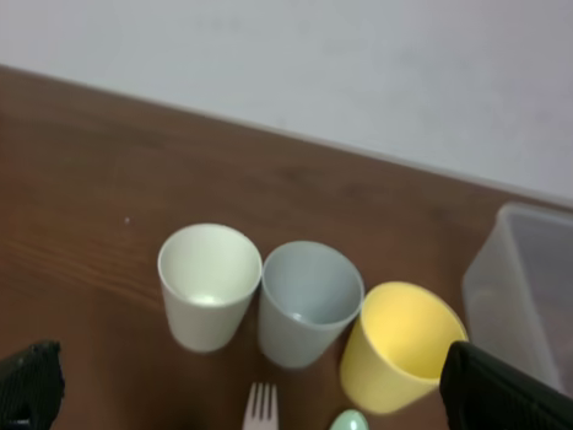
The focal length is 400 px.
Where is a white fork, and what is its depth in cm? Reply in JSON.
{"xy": [264, 397], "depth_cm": 31.0}
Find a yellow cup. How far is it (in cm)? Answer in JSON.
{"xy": [409, 327], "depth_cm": 31.6}
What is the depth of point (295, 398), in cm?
31.3
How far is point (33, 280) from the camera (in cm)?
35.6
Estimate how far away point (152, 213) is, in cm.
44.3
